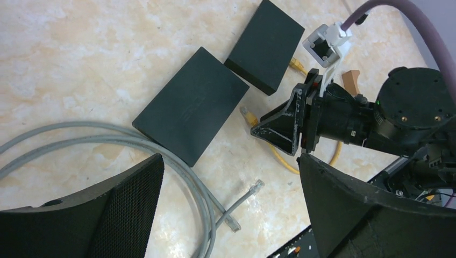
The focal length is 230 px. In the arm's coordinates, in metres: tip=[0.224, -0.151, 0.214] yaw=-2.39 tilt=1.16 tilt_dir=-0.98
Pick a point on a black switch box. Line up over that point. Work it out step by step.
Black switch box: pixel (260, 56)
Where the gripper would land: (183, 176)
Offset right in the image ≈ 0.116 m
Offset up in the image ≈ 0.203 m
Image right, in the arm's axes = (cos(yaw), sin(yaw)) = (cos(-2.39), sin(-2.39)) = (-0.731, -0.683)
Image up, in the arm's axes = (-sin(yaw), cos(yaw)) = (0.683, -0.731)
Move = offset right × image right + offset up × image up = 0.116 × (-0.731, -0.683) + 0.203 × (0.683, -0.731) = (0.054, -0.228) m
Goal = tip + move = (0.224, -0.151) + (0.054, -0.228) = (0.278, -0.379) m
Length of the move = √(0.054² + (-0.228)²) = 0.234 m
Lined up before moving (within 0.02 m)? 0.234 ≥ 0.02, so no
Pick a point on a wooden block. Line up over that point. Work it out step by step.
Wooden block: pixel (350, 76)
Where the gripper would land: (183, 176)
Offset right in the image ≈ 0.326 m
Offset up in the image ≈ 0.208 m
Image right, in the arm's axes = (cos(yaw), sin(yaw)) = (cos(-2.39), sin(-2.39)) = (-0.731, -0.683)
Image up, in the arm's axes = (-sin(yaw), cos(yaw)) = (0.683, -0.731)
Move = offset right × image right + offset up × image up = 0.326 × (-0.731, -0.683) + 0.208 × (0.683, -0.731) = (-0.096, -0.375) m
Goal = tip + move = (0.224, -0.151) + (-0.096, -0.375) = (0.128, -0.526) m
Length of the move = √((-0.096)² + (-0.375)²) = 0.387 m
Lined up before moving (within 0.02 m)? 0.387 ≥ 0.02, so no
